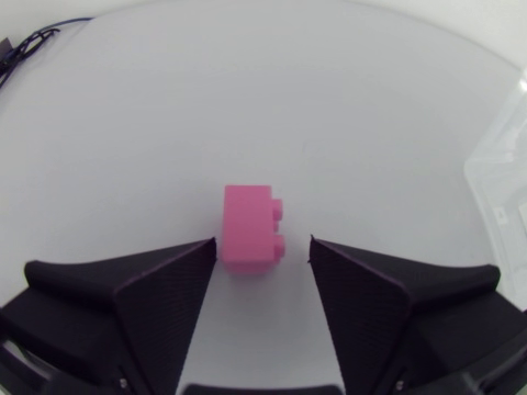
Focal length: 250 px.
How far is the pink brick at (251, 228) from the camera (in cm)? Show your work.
Physical span ≈ 3.5 cm
Edge pixels: (251, 185), (251, 273)
Span in pixels = 273 - 185 = 88 px
Depth = focal length × physical span / span in pixels = 250 × 3.5 / 88 = 9.9 cm
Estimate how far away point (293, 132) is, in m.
0.156
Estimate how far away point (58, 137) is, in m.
0.151
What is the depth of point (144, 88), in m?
0.177
